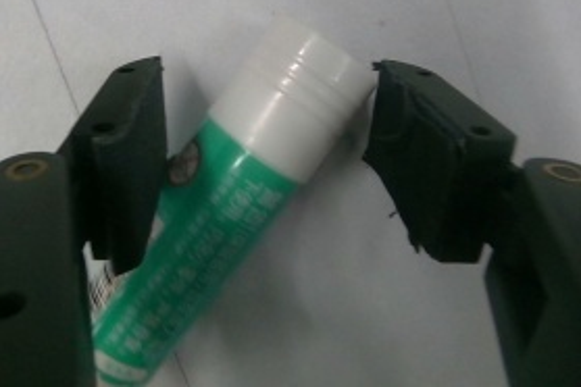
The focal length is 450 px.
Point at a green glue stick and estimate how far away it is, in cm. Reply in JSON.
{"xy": [273, 123], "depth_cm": 8.5}
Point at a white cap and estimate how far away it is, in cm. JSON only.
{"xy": [296, 92], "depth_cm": 8.4}
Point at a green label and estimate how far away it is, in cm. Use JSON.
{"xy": [225, 194], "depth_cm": 8.7}
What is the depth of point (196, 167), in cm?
8.9
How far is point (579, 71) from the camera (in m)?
0.10
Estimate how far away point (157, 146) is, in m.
0.09
